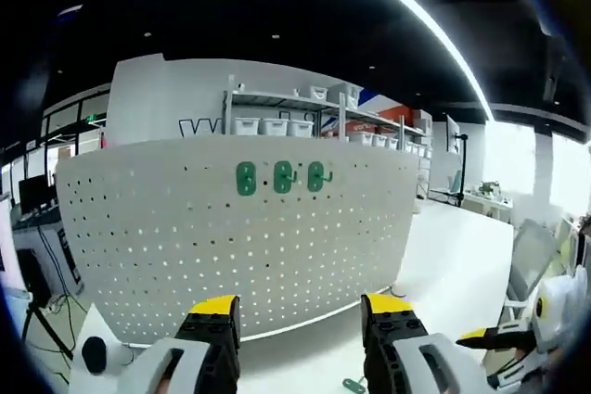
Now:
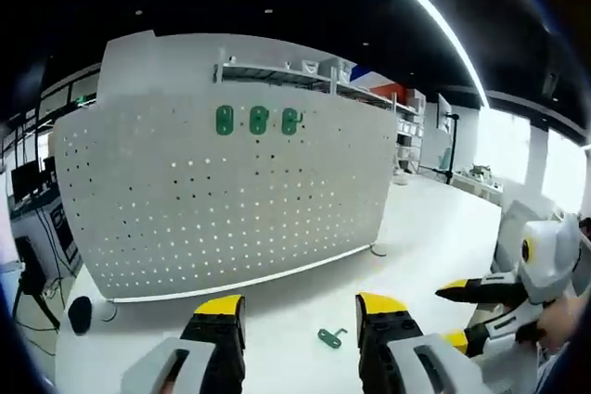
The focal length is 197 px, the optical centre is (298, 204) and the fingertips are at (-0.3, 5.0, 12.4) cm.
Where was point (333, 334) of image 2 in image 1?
[357, 382]
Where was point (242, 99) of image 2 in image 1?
[264, 153]
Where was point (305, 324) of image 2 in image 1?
[326, 375]
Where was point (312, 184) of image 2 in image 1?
[336, 239]
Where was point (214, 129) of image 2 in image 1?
[235, 188]
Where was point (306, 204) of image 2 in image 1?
[331, 258]
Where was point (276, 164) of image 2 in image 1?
[301, 222]
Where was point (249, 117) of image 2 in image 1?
[273, 174]
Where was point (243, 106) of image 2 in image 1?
[265, 161]
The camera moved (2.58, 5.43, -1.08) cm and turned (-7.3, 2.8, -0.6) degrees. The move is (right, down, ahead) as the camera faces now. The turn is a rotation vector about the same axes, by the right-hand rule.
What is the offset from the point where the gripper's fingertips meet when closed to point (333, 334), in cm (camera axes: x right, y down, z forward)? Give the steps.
Same point in image 1: (357, 382)
Lens distortion: too large to triangulate
Estimated depth ≈ 27.1 cm
Right of the camera ≈ 5.8 cm
Down from the camera ≈ 21.7 cm
Offset = (right, down, depth) - fingertips = (5.8, 21.7, 27.1) - (-0.3, 5.0, 12.4) = (6.1, 16.7, 14.7) cm
Between the fingers? no
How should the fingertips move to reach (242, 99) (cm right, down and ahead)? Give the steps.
Same point in image 1: (264, 153)
Lens distortion: too large to triangulate
Estimated depth ≈ 24.9 cm
Right of the camera ≈ -8.1 cm
Down from the camera ≈ -15.2 cm
Offset = (right, down, depth) - fingertips = (-8.1, -15.2, 24.9) - (-0.3, 5.0, 12.4) = (-7.8, -20.2, 12.5) cm
Between the fingers? no
